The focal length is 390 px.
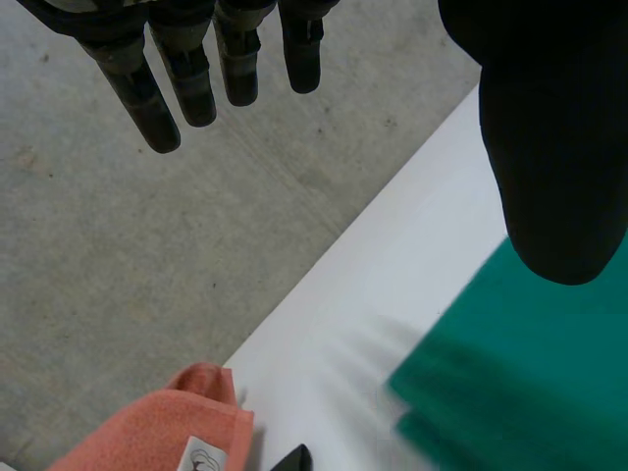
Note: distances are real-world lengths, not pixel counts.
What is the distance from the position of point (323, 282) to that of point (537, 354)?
36.2 centimetres

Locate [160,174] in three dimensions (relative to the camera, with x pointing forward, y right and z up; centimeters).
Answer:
(58.1, -23.4, 9.8)

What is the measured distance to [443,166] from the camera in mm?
555

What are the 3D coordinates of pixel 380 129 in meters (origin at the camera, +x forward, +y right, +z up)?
(0.698, 0.118, 0.199)

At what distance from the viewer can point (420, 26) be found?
0.718 metres

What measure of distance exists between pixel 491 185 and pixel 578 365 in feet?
0.809

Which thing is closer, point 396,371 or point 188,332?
point 396,371

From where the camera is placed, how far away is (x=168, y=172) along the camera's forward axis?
23.01 inches

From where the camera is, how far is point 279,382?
428mm

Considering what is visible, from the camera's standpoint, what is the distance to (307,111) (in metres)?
0.653

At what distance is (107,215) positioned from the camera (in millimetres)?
559

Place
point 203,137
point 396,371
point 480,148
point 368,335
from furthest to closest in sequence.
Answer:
point 203,137, point 480,148, point 368,335, point 396,371

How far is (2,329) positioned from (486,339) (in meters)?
0.606

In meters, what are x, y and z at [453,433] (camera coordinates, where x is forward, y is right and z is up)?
(0.223, 0.081, -0.113)

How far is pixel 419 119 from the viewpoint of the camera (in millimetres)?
724

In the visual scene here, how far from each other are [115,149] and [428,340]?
50.7cm

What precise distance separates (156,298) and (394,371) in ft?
1.365

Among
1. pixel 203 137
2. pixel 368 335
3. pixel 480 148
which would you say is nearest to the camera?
pixel 368 335

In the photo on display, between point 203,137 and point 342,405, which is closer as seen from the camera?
point 342,405

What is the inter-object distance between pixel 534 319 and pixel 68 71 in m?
0.638

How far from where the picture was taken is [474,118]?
2.021 ft

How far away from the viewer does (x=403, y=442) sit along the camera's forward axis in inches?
9.62

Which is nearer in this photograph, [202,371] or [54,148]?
[202,371]
